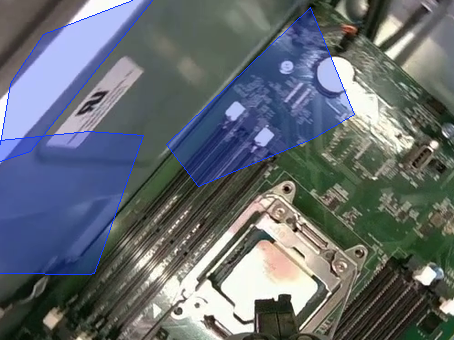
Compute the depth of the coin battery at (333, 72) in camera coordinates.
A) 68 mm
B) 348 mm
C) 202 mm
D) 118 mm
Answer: C
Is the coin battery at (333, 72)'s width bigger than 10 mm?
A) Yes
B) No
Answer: A
